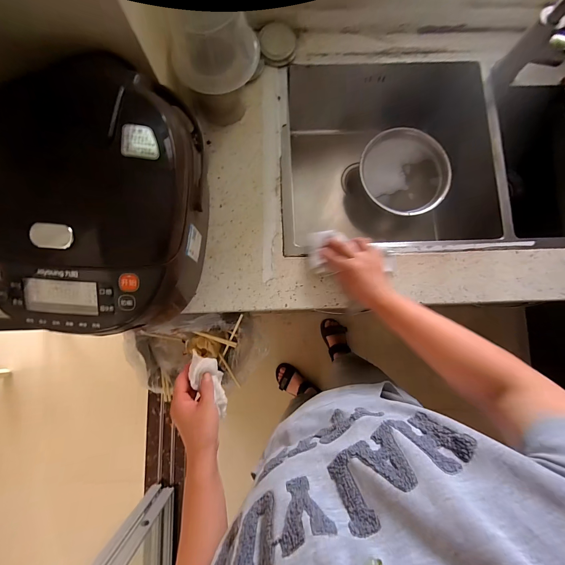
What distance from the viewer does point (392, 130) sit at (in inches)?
27.37

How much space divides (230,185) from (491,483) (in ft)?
1.803

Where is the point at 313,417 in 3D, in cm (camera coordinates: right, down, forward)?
(4.3, 18.7, 40.1)

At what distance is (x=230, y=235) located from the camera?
0.555m

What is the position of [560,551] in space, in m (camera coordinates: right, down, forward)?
(0.149, 0.144, 0.156)

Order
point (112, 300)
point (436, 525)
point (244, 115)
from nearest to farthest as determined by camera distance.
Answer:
point (436, 525)
point (112, 300)
point (244, 115)

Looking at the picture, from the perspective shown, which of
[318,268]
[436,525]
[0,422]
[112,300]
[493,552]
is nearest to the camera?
[493,552]

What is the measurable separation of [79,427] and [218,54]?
177.5cm

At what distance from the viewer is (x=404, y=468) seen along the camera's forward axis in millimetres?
230

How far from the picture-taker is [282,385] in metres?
1.242

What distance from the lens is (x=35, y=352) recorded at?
1.293 meters

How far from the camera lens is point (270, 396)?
124.7 cm

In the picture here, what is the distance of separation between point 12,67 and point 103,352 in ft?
4.539

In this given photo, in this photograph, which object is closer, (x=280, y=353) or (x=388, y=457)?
(x=388, y=457)

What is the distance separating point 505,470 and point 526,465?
0.045 feet

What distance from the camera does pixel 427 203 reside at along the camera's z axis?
712 millimetres

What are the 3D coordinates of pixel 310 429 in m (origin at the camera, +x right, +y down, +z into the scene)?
(0.037, 0.191, 0.377)

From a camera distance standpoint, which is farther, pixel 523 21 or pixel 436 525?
pixel 523 21

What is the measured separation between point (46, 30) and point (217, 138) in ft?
0.887

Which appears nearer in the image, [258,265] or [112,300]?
[112,300]

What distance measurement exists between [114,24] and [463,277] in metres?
0.728

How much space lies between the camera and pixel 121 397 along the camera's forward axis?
1600mm

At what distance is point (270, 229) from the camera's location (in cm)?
55.2
